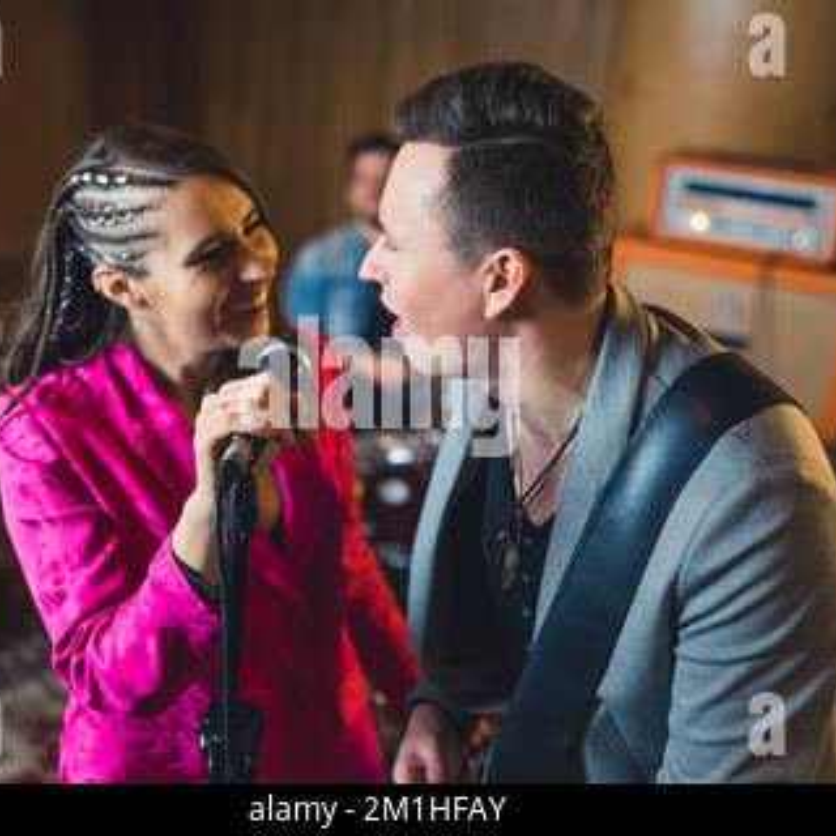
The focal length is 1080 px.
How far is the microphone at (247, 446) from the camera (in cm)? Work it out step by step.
Edge pixels: (295, 339), (218, 493)
True size across the view ≈ 15.7 cm
Size in pixels = √((295 − 218)² + (493 − 339)²) = 172 px
Depth = focal length × true size / size in pixels = 1080 × 15.7 / 172 = 98.6 cm
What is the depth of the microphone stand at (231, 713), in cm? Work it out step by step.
Edge pixels: (249, 466), (229, 783)
True size across the view ≈ 29.8 cm
Size in pixels = √((249 − 229)² + (783 − 466)²) = 318 px
Depth = focal length × true size / size in pixels = 1080 × 29.8 / 318 = 101.2 cm
